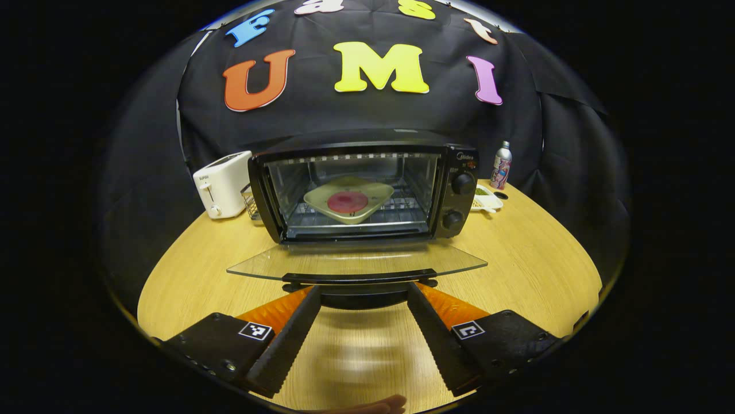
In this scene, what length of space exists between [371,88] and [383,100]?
0.213ft

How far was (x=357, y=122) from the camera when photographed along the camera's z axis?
55.6cm

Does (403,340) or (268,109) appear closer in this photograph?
(403,340)

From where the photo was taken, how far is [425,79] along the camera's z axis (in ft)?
1.566

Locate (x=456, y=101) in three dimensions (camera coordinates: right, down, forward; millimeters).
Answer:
(343, -462, 510)

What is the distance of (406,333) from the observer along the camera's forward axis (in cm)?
17.0

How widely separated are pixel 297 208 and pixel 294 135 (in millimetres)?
386

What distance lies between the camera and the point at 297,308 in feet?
0.329

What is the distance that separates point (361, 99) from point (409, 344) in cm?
70.6

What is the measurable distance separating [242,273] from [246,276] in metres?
0.012

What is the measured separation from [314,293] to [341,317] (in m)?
0.108

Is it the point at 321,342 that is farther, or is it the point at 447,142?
the point at 447,142

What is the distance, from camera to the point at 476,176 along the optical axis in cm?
22.5

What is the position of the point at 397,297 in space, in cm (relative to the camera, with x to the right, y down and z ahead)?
(2.6, 8.1, 13.3)

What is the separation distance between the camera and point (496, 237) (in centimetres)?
30.2

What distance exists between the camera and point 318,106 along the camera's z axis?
51.5 centimetres

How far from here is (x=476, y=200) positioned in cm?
40.3

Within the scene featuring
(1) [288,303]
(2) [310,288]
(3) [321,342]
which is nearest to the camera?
(1) [288,303]

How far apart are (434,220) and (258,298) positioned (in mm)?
305

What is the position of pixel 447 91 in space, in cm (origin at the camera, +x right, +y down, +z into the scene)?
(30.4, -49.7, 49.2)

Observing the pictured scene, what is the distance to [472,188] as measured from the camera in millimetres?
228

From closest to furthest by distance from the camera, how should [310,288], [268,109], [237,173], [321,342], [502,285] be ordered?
[310,288] → [321,342] → [502,285] → [237,173] → [268,109]

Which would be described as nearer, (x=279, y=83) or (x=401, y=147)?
(x=401, y=147)
